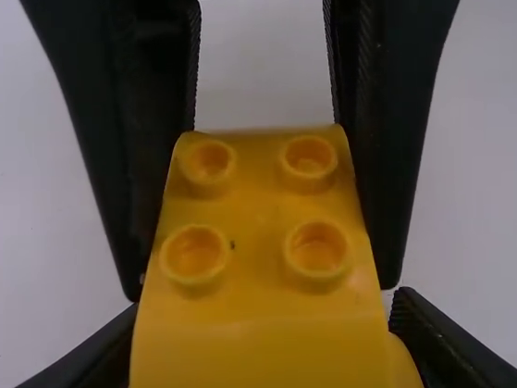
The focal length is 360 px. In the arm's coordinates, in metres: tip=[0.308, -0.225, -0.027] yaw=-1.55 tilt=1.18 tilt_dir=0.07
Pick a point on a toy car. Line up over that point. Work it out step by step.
Toy car: pixel (261, 352)
Going straight down, the gripper lands at: (279, 310)
Gap right in the image ≈ 0.002 m
Gap up in the image ≈ -0.023 m
Image right, in the arm's axes = (cos(yaw), sin(yaw)) = (cos(-1.55), sin(-1.55)) = (0.021, -1.000)
Image up, in the arm's axes = (-sin(yaw), cos(yaw)) = (1.000, 0.021)
Move = gap right × image right + gap up × image up = 0.002 × (0.021, -1.000) + (-0.023) × (1.000, 0.021) = (-0.023, -0.002) m
Target = tip + move = (0.308, -0.225) + (-0.023, -0.002) = (0.285, -0.227) m
Length of the move = √((-0.023)² + (-0.002)²) = 0.023 m
Lined up to begin with (within 0.02 m)? 0.023 ≥ 0.02, so no
